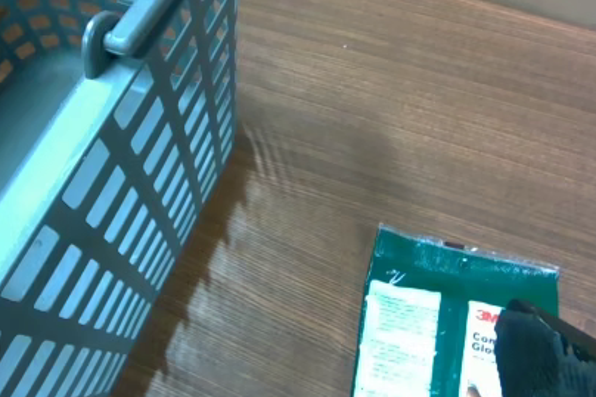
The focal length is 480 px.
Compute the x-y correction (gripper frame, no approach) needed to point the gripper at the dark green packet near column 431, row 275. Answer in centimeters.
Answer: Move the gripper 14.3 centimeters to the right and 17.1 centimeters down.
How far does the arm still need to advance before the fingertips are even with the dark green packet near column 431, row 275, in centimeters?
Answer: Looks like 22.4 centimeters.
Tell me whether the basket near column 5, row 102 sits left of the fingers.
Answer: yes
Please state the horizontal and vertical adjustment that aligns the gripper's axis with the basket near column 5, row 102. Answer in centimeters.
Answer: To center the basket near column 5, row 102 on the tool axis, the gripper moves 23.3 centimeters to the left and 7.9 centimeters down.
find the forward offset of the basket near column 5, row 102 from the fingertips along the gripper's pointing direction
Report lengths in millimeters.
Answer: 363 millimeters along the approach axis.
